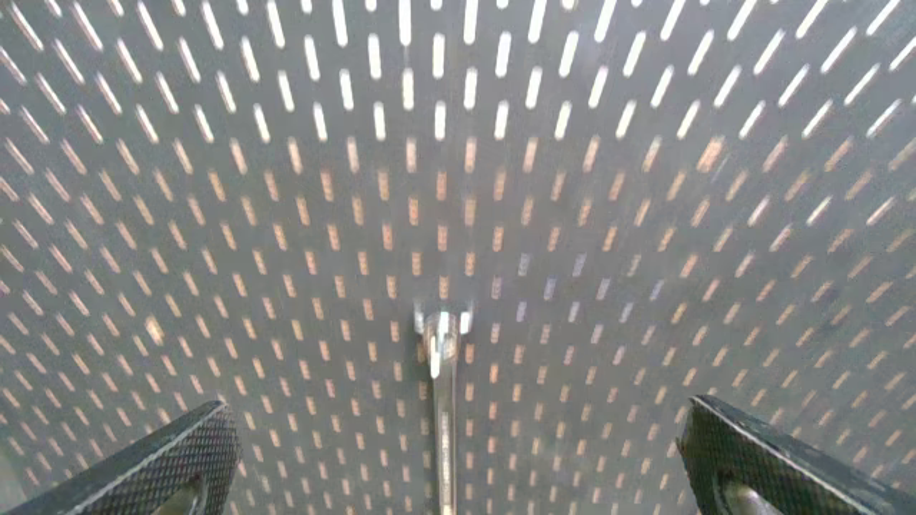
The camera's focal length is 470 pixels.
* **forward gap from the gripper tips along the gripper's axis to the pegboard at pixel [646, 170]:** 129mm
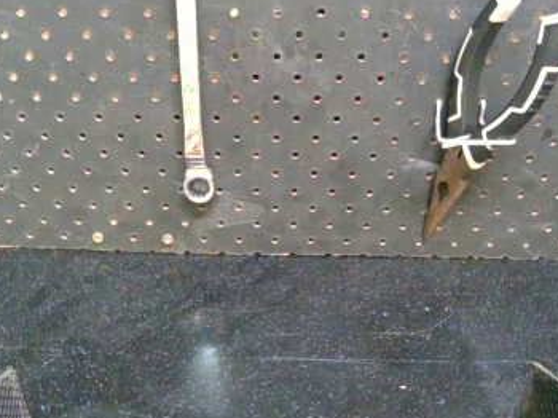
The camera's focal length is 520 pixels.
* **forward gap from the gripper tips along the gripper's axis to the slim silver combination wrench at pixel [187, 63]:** 247mm
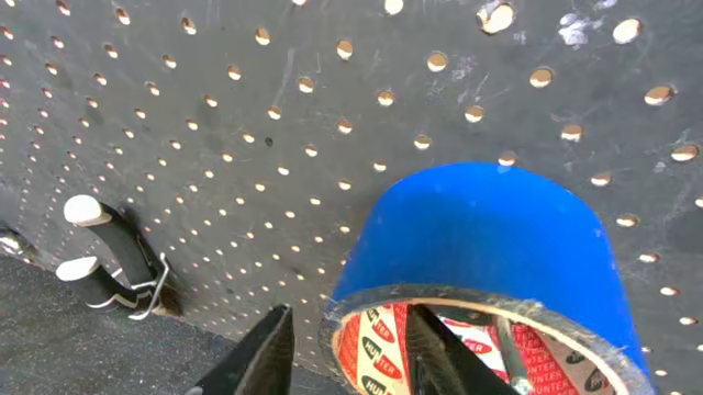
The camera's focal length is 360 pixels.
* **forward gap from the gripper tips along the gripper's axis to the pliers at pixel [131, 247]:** 109mm
